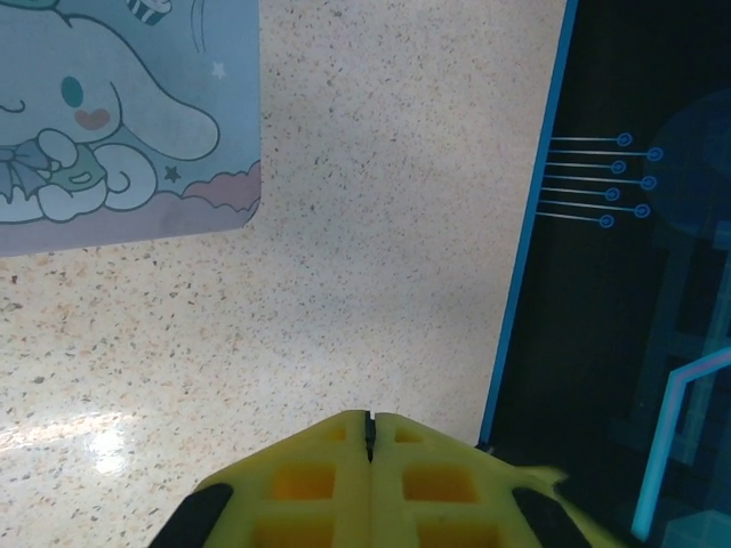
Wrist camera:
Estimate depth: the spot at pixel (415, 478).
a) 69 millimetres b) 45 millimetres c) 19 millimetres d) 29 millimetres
a
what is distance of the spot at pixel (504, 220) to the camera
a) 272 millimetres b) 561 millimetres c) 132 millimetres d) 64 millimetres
b
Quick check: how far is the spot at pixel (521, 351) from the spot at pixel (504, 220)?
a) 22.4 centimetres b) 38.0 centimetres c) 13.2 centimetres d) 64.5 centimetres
a
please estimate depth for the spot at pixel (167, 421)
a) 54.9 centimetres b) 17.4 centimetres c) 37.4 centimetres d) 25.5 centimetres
d
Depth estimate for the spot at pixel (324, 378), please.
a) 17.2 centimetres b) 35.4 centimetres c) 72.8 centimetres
b
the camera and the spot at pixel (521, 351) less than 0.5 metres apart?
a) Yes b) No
b
